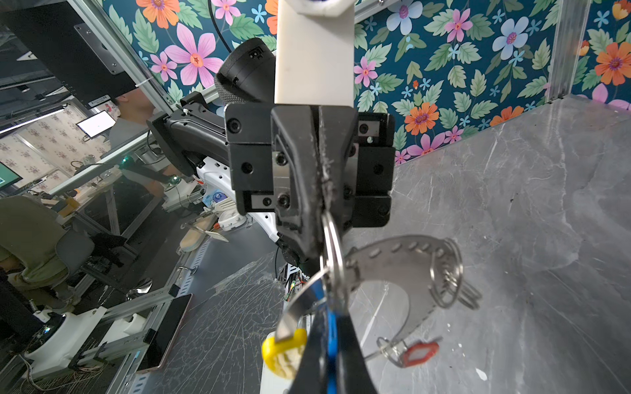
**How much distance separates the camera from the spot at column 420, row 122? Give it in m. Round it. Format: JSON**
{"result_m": 0.69}

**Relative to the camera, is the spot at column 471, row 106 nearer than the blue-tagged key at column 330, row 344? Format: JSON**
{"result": false}

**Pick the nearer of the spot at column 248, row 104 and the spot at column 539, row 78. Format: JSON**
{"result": "spot at column 248, row 104"}

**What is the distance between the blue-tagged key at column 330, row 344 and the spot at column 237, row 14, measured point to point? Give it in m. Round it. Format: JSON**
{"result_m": 0.65}

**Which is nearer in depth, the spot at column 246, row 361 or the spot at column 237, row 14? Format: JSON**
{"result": "spot at column 246, row 361"}

